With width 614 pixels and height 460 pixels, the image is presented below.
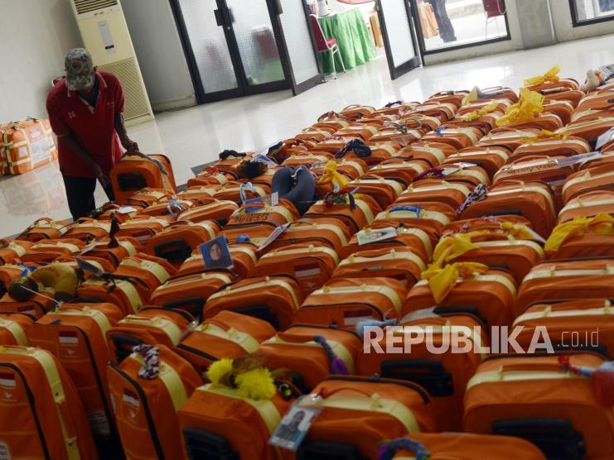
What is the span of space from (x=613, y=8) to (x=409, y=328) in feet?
30.3

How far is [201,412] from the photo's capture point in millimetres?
1906

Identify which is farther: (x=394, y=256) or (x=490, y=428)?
(x=394, y=256)

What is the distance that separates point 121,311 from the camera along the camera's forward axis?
2950 mm

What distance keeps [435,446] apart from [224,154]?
375cm

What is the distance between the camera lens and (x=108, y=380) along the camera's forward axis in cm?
238

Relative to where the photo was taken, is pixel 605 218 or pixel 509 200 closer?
pixel 605 218

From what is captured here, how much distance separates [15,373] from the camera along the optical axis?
2518 millimetres

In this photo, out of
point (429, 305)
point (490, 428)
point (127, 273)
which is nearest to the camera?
point (490, 428)

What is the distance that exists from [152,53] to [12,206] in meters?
6.00

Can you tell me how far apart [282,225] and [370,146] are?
4.19 feet

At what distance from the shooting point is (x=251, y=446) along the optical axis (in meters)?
1.84

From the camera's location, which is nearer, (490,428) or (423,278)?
(490,428)

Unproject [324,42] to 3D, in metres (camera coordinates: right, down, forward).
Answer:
(0.29, -3.14, 12.27)

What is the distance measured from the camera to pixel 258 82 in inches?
509

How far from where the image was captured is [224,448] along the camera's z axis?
73.0 inches

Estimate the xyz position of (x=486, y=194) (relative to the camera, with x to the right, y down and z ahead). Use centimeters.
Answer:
(69, -14, 281)

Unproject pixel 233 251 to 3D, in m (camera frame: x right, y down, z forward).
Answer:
(-0.31, 0.09, 3.08)

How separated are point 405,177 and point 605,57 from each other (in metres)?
5.63

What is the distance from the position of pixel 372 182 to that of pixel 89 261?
53.0 inches

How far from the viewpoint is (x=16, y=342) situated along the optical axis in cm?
295

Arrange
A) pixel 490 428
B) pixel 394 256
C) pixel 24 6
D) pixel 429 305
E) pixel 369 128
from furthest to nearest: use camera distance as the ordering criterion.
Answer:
pixel 24 6, pixel 369 128, pixel 394 256, pixel 429 305, pixel 490 428

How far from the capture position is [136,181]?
4848 mm
